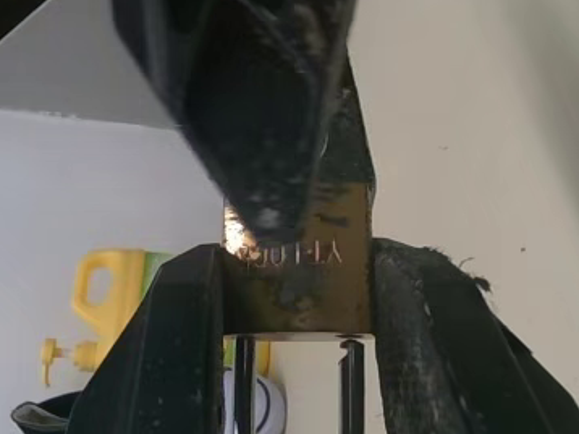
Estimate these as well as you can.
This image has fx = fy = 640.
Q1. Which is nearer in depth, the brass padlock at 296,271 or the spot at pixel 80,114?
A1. the brass padlock at 296,271

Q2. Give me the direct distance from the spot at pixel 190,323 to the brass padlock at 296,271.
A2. approx. 0.028 metres

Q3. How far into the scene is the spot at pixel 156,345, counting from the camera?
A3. approx. 0.070 metres

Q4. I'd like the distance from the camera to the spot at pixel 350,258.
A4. approx. 0.098 metres

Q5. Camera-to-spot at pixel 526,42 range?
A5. approx. 0.258 metres

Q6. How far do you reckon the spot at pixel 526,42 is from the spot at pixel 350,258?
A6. approx. 0.196 metres

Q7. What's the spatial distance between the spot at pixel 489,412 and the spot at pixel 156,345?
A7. approx. 0.035 metres

